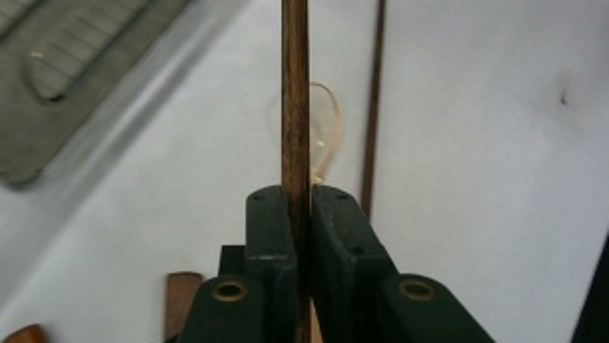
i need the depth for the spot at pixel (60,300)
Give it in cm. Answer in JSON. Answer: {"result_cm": 17.2}
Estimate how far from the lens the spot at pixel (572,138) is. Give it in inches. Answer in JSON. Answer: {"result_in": 9.8}
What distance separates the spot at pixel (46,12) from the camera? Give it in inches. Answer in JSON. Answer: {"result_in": 5.5}
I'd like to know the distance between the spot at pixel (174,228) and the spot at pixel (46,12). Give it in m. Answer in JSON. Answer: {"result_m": 0.099}
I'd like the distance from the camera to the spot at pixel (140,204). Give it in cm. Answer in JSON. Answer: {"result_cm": 19.3}
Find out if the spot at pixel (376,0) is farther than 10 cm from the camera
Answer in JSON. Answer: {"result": true}
